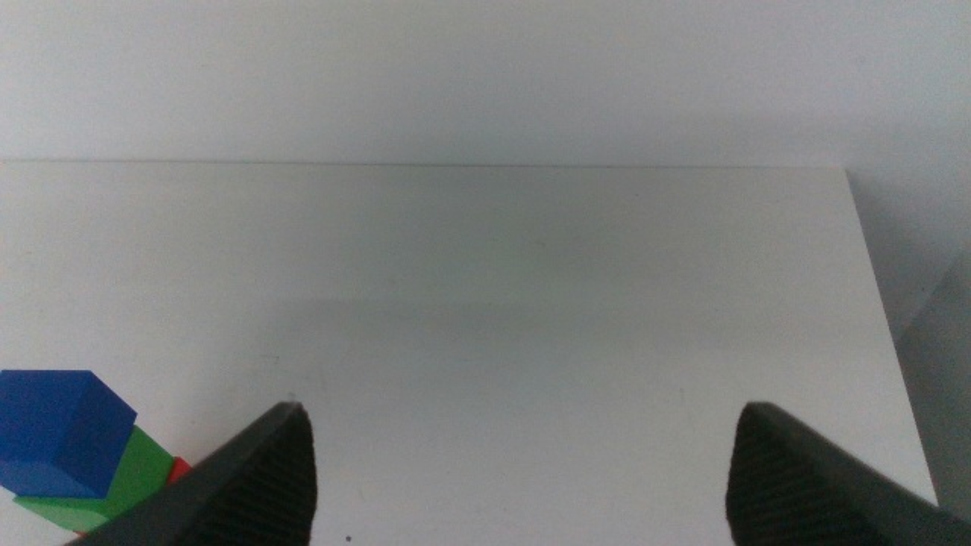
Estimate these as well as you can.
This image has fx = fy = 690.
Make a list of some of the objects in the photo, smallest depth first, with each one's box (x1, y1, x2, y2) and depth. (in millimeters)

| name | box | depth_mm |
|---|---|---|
| blue cube | [0, 370, 137, 497] | 342 |
| green cube | [14, 426, 174, 532] | 402 |

